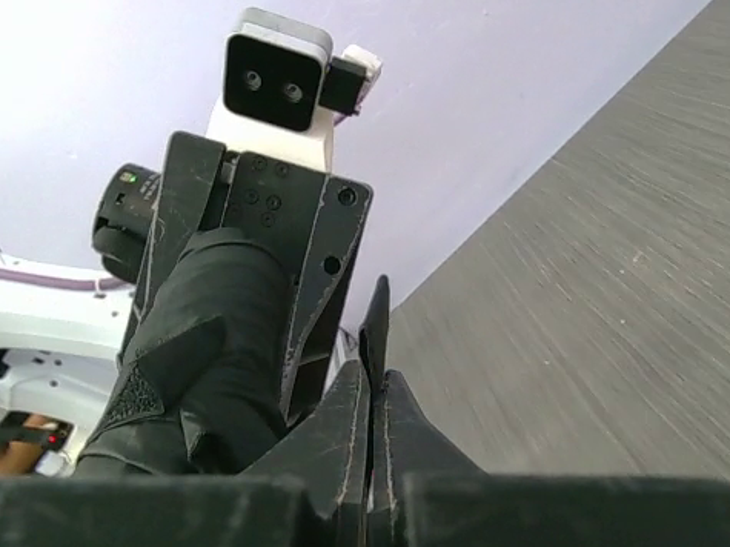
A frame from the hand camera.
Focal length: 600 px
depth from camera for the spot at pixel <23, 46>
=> ~63.3 centimetres
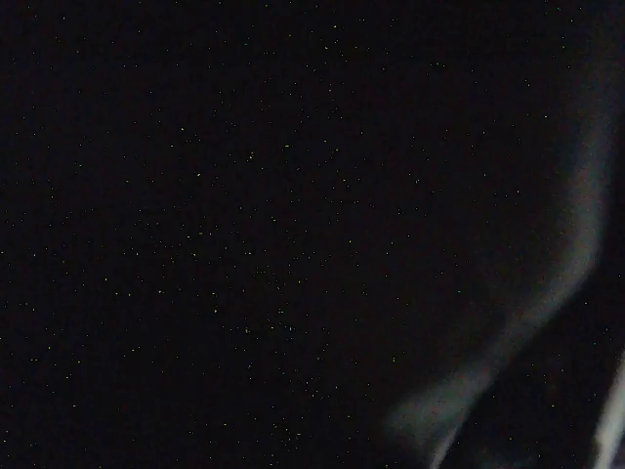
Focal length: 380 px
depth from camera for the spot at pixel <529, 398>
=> ~3.2 centimetres
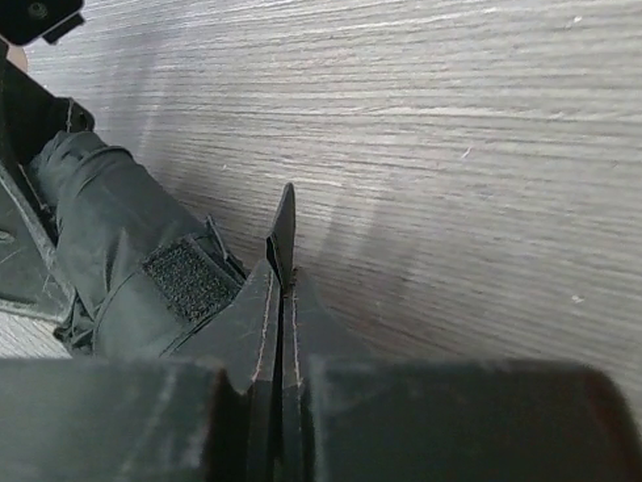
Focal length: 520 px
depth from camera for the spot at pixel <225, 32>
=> ~24.6 centimetres
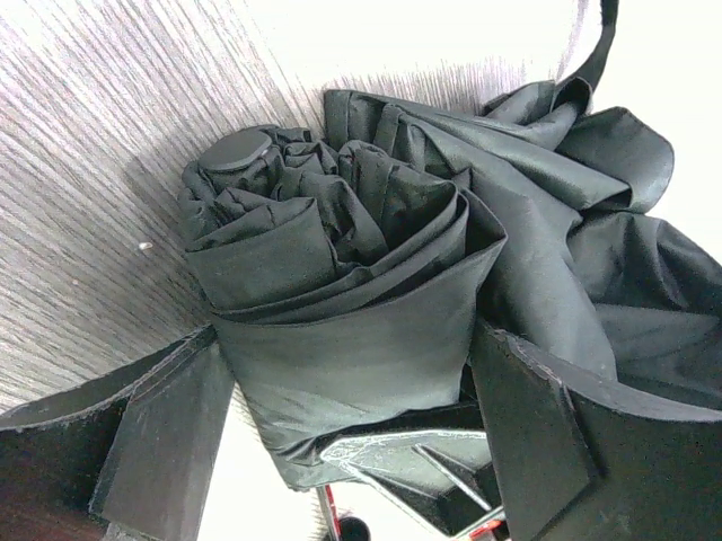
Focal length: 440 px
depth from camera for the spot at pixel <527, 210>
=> ~14.5 centimetres
